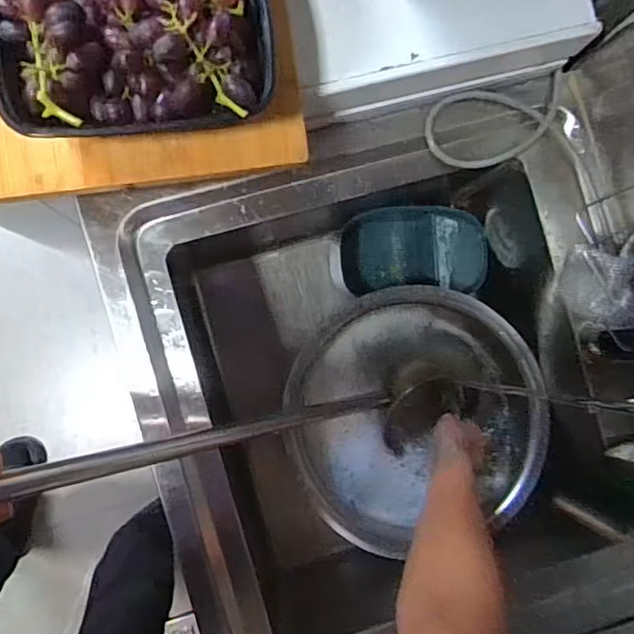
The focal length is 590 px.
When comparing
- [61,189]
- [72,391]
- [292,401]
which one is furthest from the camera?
[72,391]

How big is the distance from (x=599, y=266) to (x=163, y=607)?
0.751 metres

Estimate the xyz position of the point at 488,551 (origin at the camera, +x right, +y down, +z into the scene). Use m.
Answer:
(0.161, 0.220, 0.555)

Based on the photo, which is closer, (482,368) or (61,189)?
(61,189)

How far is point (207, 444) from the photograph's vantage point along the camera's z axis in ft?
2.034

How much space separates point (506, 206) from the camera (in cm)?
75.4

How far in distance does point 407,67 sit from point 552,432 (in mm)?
520

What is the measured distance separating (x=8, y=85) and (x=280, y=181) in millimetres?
271

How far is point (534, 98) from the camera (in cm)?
65.5

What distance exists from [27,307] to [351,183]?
103.9 centimetres

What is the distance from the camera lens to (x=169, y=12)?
1.387 ft

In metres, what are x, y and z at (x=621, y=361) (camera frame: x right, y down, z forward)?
(0.316, 0.046, 0.615)

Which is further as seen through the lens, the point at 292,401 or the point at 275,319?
the point at 275,319

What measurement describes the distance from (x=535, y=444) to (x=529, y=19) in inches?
20.98

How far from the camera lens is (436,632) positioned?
45.6 cm

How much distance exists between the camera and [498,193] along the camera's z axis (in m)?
0.758

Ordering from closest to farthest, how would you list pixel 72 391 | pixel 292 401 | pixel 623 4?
pixel 623 4 < pixel 292 401 < pixel 72 391

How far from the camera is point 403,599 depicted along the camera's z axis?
0.528 metres

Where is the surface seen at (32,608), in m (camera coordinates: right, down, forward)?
(-0.667, 0.684, 1.387)

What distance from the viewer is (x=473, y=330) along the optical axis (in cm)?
83.5

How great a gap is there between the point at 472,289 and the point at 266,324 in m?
0.303

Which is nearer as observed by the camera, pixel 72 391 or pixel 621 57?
pixel 621 57

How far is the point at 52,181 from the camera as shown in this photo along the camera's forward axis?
502 millimetres
